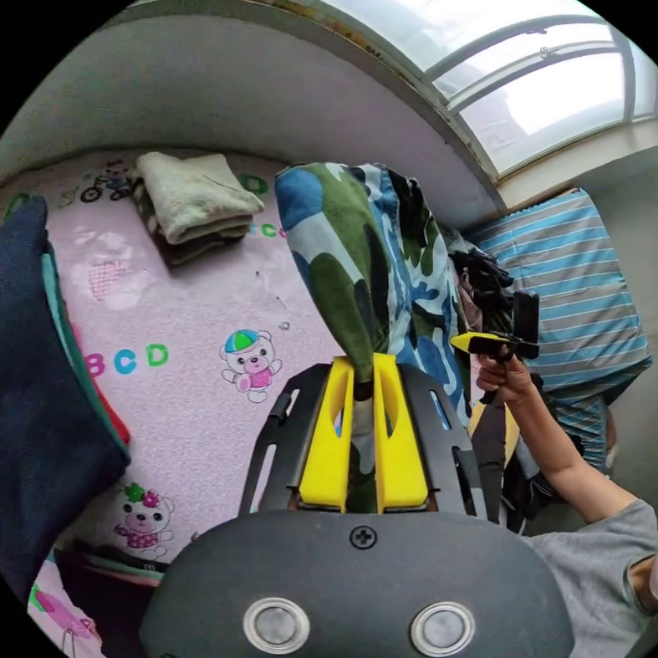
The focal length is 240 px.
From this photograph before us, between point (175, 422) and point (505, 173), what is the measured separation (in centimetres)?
214.6

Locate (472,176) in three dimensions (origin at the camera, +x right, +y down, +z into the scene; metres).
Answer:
(0.719, -0.832, 0.960)

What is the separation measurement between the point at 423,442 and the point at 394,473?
1.6 cm

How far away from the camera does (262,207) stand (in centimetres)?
47.0

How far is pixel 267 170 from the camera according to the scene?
0.682m

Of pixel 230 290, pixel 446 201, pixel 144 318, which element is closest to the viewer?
pixel 144 318

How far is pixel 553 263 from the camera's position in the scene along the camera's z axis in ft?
3.424

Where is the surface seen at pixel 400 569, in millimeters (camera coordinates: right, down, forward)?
(14, 52, 32)

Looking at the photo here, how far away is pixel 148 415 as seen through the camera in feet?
1.050

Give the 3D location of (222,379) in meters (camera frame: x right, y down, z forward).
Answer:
(-0.203, 0.089, 0.417)

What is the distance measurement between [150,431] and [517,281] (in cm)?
188.4

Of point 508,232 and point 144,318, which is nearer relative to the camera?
point 144,318

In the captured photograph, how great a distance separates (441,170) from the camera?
3.013 ft

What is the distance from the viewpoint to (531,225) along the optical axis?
1.137 m

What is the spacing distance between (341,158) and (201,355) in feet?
2.783

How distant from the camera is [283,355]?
0.504 meters

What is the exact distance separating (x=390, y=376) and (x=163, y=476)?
42.6 centimetres

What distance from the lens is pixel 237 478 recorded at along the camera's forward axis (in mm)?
357

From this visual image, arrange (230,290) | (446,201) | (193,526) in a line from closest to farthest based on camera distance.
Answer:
(193,526)
(230,290)
(446,201)

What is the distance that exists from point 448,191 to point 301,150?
852 mm

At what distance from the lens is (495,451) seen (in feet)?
2.170

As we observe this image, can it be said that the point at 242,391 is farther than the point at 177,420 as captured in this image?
Yes
